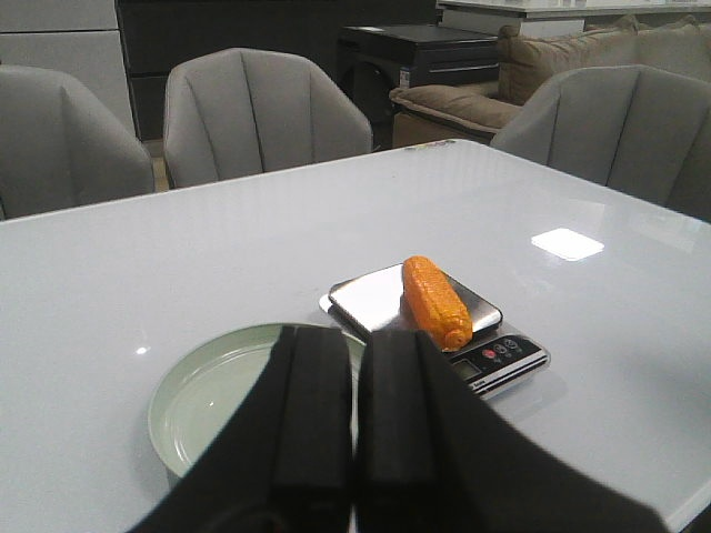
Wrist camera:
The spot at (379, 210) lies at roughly 0.85 m from the camera.
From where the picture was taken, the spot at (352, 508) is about 0.08 m away.
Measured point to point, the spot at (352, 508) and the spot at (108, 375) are 0.49 m apart.
